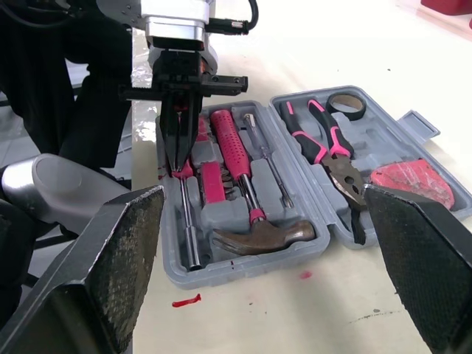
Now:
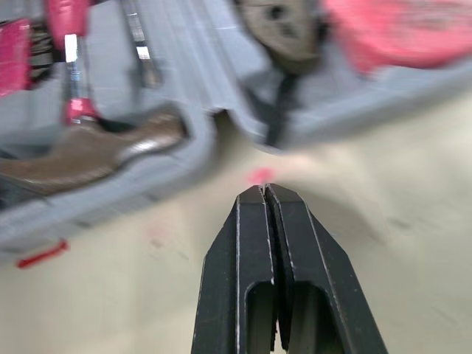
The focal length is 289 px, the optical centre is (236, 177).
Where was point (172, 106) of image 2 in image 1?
[302, 218]
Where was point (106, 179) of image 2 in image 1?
[281, 249]
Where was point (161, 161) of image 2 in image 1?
[306, 243]
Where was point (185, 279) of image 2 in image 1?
[315, 302]
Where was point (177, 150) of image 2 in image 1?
[313, 239]
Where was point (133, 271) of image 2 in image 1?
[287, 296]
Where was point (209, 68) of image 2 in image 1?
[321, 203]
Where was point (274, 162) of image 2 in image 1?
[352, 250]
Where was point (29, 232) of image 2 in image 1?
[245, 270]
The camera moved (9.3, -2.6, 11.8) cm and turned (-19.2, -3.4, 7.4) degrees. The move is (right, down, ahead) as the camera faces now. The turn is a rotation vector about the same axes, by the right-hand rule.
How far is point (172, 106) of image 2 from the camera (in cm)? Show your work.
Same point in image 1: (302, 218)
Lens distortion: small
With the camera's turn undone = (302, 218) rotated by (19.2, 3.4, -7.4) degrees = (320, 110)
Shift in x = 320 - 172 = 148 px
Pixels from centre = 320 - 236 = 84 px
Depth = (focal length × move right - pixels from centre × move ahead) / shift = (289 × 9.3 - 84 × 11.8) / 148 = (2687.7 - 991.2) / 148 = 1696.5 / 148 = 11.5 cm
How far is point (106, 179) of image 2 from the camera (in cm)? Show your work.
Same point in image 1: (281, 249)
Lens distortion: small
With the camera's turn undone = (281, 249) rotated by (19.2, 3.4, -7.4) degrees = (300, 144)
Shift in x = 300 - 106 = 194 px
Pixels from centre = 300 - 236 = 64 px
Depth = (focal length × move right - pixels from centre × move ahead) / shift = (289 × 9.3 - 64 × 11.8) / 194 = (2687.7 - 755.2) / 194 = 1932.5 / 194 = 10.0 cm
